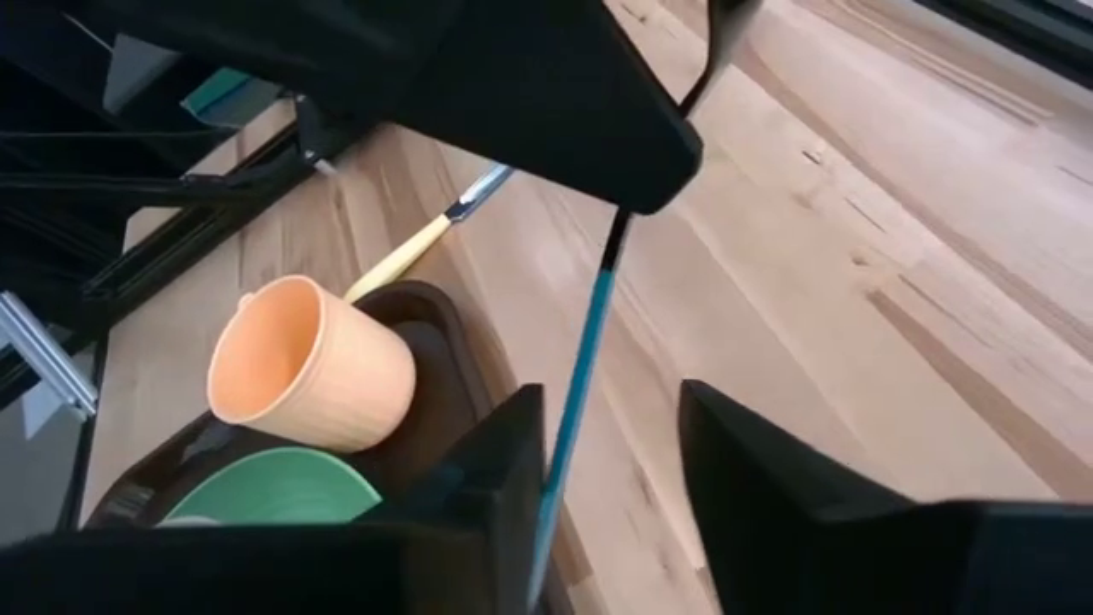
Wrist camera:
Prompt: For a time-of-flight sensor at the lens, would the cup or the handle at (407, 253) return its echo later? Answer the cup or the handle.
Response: The handle.

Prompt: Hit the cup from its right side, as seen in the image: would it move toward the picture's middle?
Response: No.

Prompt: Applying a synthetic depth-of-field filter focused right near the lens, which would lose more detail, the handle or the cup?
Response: The handle.

